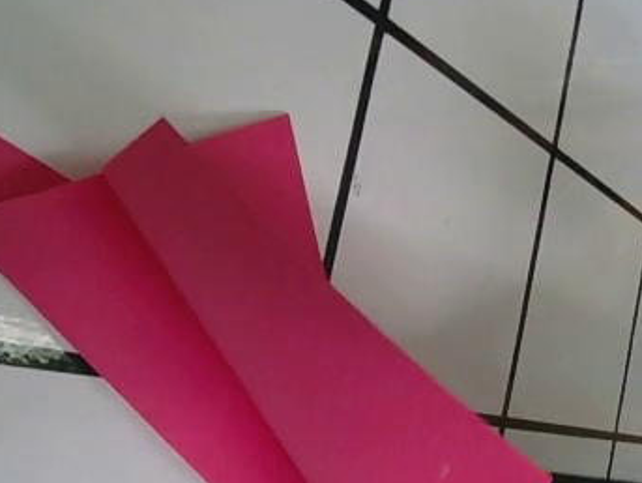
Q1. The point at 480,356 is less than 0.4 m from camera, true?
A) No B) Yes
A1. B

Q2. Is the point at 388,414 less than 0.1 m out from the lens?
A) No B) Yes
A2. A

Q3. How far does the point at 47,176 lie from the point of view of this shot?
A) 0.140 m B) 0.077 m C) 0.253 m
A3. A

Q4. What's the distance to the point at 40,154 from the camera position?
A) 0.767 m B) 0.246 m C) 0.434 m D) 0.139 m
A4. D

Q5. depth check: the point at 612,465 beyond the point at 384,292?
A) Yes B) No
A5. A

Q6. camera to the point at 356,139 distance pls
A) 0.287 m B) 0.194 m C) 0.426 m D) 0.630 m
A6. B

